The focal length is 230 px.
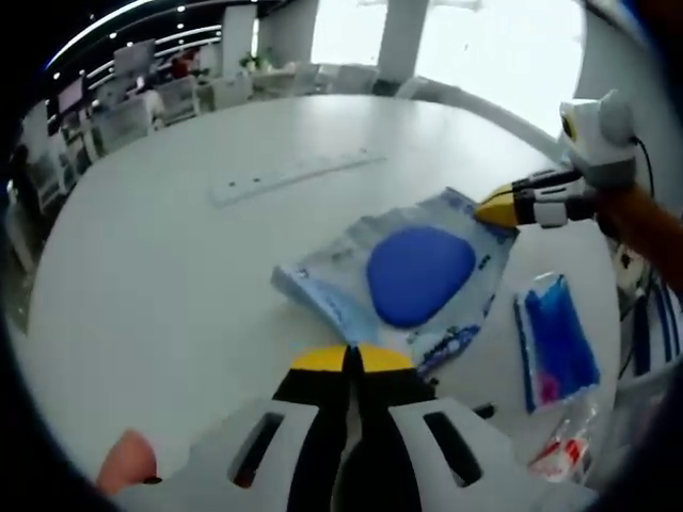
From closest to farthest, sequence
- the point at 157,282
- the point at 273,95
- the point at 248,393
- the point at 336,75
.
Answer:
the point at 248,393 → the point at 157,282 → the point at 336,75 → the point at 273,95

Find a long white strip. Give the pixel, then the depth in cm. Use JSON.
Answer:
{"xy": [294, 176], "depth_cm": 29.1}

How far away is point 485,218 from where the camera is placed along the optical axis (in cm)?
19.6

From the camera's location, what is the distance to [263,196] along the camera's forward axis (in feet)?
0.827

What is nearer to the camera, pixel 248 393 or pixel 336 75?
pixel 248 393

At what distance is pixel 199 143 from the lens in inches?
14.50

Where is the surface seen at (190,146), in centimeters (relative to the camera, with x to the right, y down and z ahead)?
(-34.2, -22.1, 35.6)

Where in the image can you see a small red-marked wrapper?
(555,457)

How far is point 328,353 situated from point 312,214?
167mm

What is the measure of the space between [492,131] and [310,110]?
3.363 feet

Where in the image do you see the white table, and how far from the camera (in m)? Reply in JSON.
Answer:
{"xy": [160, 277], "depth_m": 0.156}

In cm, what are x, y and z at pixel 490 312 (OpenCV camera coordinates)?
(13.2, 5.8, 17.9)

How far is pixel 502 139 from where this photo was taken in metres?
0.880

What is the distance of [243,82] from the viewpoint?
6.354ft

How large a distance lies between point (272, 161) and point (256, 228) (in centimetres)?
15.6

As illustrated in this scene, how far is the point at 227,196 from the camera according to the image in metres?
0.246

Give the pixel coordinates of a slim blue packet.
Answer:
(555, 341)

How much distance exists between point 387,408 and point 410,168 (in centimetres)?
36.3

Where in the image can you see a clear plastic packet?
(320,267)

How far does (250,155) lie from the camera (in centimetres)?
32.9

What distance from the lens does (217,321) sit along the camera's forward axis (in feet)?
0.471

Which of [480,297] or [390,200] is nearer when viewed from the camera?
[480,297]
